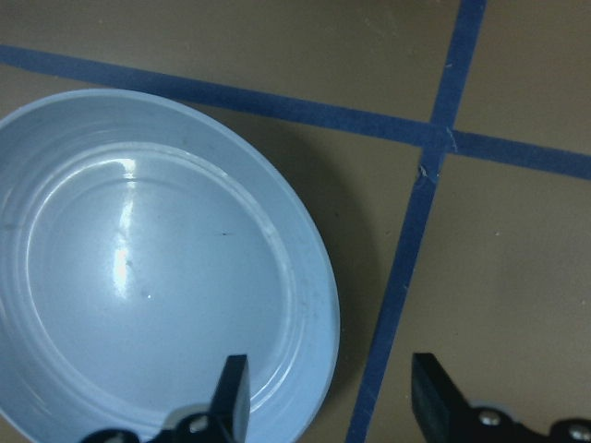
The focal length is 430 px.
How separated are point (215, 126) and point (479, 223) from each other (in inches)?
4.72

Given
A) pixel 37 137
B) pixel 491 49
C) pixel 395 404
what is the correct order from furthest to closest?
pixel 395 404, pixel 37 137, pixel 491 49

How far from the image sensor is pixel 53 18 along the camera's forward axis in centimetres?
19.5

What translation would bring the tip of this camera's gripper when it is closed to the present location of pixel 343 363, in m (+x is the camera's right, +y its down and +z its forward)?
(0.011, 0.013, 0.054)

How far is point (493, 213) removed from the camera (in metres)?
0.186

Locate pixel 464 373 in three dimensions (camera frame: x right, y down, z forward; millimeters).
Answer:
(80, 73, 205)

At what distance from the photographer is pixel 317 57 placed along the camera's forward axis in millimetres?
181

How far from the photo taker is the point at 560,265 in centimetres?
18.6

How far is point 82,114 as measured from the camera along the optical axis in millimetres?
186

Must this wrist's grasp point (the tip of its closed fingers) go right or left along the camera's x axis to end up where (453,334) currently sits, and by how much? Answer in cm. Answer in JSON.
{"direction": "right", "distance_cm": 6.2}

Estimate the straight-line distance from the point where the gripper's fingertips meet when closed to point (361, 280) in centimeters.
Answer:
5.5

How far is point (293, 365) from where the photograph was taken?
0.209m

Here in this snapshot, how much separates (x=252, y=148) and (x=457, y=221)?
0.095m

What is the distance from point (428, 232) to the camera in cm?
19.2

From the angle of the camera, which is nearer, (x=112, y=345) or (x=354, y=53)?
(x=354, y=53)

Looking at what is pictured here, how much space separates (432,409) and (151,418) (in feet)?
0.548

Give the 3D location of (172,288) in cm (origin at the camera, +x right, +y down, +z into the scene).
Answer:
(-6.3, 3.3, 21.5)

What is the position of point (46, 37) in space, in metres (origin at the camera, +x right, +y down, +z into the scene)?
(-0.116, -0.085, 0.198)

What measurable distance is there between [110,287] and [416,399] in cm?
15.7

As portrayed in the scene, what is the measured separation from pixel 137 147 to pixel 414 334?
0.156 m

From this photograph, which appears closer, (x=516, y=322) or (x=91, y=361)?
(x=516, y=322)

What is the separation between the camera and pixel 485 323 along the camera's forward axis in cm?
19.8

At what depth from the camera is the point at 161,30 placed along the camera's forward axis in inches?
7.44

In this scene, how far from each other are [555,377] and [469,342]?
0.042 meters

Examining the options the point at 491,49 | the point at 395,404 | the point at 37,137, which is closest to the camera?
the point at 491,49

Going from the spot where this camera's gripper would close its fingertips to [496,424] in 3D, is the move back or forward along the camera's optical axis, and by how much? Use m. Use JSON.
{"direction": "back", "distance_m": 0.054}

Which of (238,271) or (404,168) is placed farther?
(238,271)
